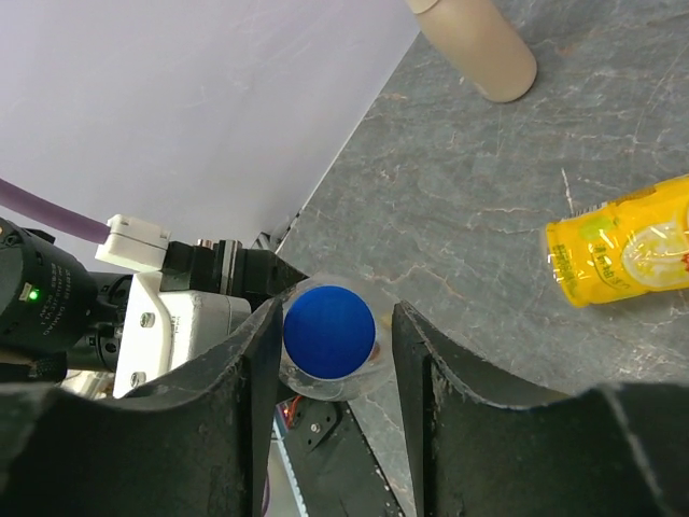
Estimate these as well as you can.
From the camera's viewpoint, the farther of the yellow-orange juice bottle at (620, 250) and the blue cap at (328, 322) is the yellow-orange juice bottle.
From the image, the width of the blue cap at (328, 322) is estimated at 1.2 inches.
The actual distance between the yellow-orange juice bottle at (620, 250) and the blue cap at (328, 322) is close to 9.0 inches.
